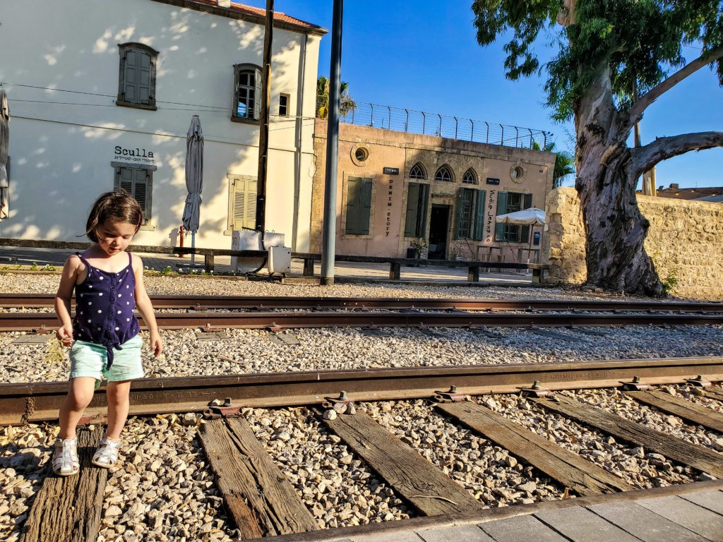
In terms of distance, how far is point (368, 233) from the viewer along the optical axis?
21.8 meters

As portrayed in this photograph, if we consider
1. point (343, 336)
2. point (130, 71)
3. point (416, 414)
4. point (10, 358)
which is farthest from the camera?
point (130, 71)

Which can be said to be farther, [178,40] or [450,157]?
[450,157]

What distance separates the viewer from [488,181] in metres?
24.0

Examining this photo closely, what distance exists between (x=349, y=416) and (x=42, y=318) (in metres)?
3.87

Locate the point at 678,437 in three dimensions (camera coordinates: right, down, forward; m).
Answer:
(1.94, 1.03, 3.29)

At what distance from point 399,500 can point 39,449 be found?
1.80 meters

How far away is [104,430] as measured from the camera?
285cm

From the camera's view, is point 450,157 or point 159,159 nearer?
point 159,159

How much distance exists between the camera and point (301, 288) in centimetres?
1039

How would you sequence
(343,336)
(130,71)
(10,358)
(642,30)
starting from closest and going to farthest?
1. (10,358)
2. (343,336)
3. (642,30)
4. (130,71)

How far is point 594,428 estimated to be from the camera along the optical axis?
3.42m

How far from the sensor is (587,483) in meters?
2.59

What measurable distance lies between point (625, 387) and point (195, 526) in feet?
11.9

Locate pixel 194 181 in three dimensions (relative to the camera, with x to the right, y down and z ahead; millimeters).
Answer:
(-4534, -2444, 14570)

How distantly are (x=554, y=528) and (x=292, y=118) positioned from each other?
59.0ft

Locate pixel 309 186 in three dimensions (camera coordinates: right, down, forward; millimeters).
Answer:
(-1848, -3005, 19109)

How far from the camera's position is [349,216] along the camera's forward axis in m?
21.4

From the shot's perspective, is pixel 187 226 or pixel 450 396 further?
pixel 187 226

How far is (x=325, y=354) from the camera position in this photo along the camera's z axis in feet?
16.3

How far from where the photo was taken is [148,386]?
3225 millimetres

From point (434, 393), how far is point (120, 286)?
2.25m

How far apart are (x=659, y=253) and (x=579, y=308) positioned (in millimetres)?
8255
